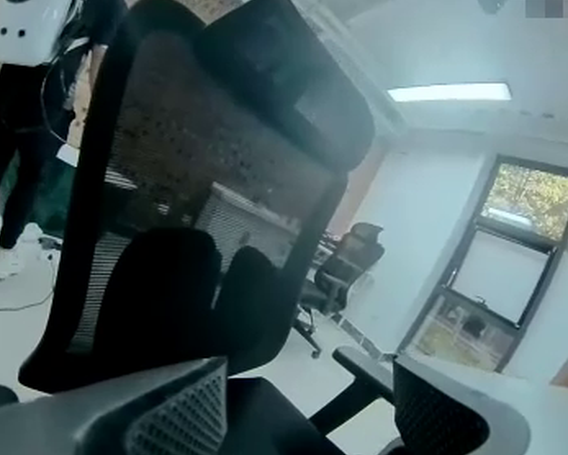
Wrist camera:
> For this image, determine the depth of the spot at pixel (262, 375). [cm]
134.5 cm
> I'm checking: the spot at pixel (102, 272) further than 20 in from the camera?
nope
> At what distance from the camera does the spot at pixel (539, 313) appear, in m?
1.451 m
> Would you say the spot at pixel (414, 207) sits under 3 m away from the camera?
yep
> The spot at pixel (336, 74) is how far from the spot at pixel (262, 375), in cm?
151.6 cm
